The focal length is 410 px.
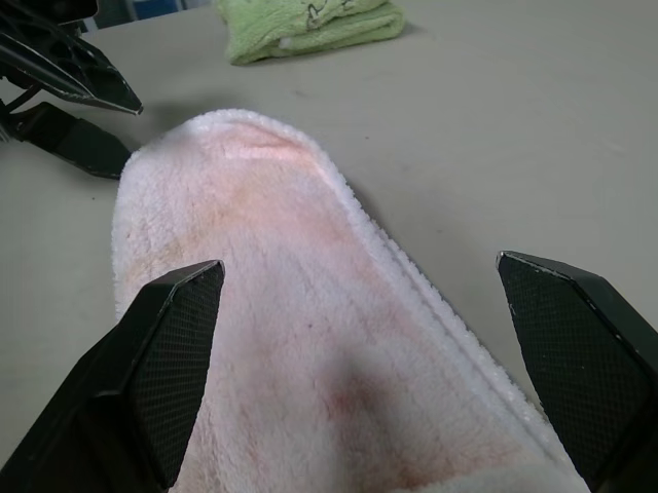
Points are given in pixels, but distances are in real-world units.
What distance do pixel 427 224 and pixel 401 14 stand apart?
0.26 meters

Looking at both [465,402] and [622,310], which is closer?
[622,310]

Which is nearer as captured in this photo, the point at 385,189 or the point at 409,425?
the point at 409,425

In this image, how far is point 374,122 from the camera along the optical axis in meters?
0.25

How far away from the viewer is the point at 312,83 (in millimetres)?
301

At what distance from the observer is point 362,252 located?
0.16 meters

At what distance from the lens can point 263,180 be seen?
19.1 centimetres

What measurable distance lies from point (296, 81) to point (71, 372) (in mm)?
284

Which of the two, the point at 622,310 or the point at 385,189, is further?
the point at 385,189

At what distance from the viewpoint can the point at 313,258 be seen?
163 mm

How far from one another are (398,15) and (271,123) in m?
0.23

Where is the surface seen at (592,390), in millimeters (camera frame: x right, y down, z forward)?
(46, 25, 68)

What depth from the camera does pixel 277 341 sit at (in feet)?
0.46

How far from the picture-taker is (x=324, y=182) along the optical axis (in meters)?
0.19

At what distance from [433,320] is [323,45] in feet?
0.95

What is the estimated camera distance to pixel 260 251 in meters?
0.17

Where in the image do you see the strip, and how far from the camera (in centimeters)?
(307, 349), 13.7 centimeters

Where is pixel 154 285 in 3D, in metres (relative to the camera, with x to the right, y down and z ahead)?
(-0.032, 0.008, 0.078)
